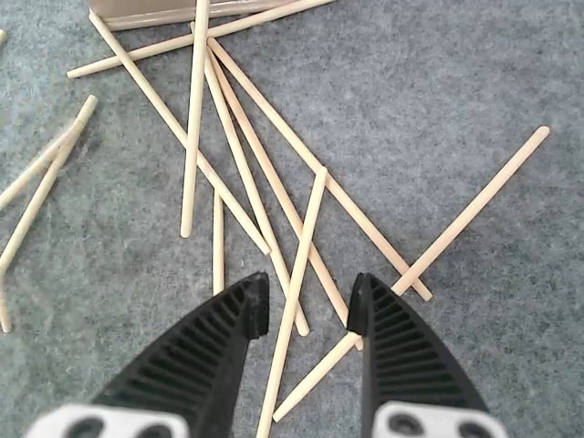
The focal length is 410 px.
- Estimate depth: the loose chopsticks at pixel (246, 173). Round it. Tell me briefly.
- It's 9 inches away.
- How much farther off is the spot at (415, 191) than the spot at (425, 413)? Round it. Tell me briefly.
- My estimate is 5 inches.
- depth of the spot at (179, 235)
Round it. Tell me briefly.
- Looks like 9 inches.
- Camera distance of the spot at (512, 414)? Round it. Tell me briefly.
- 7 inches.
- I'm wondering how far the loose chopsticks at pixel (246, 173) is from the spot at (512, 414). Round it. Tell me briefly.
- About 7 inches, straight-line.
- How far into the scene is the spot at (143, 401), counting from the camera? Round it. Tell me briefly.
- The camera is 3 inches from the spot at (143, 401).
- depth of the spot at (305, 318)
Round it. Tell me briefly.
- Depth: 8 inches.
